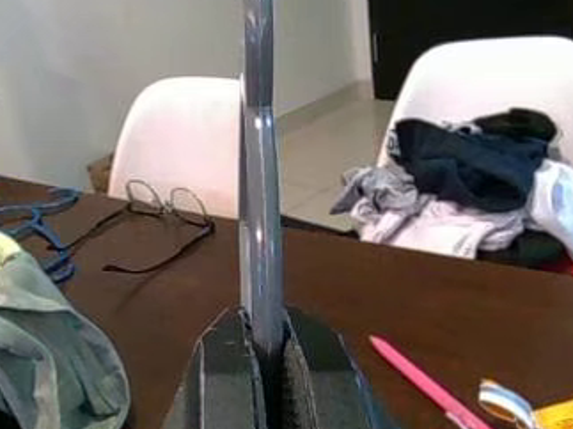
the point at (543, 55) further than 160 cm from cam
Nope

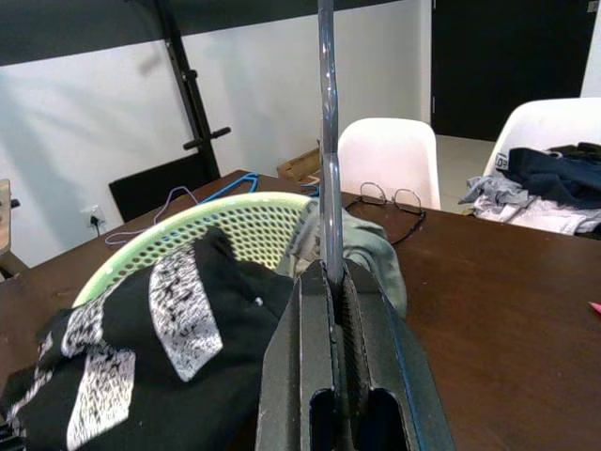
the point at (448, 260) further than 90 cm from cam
Nope

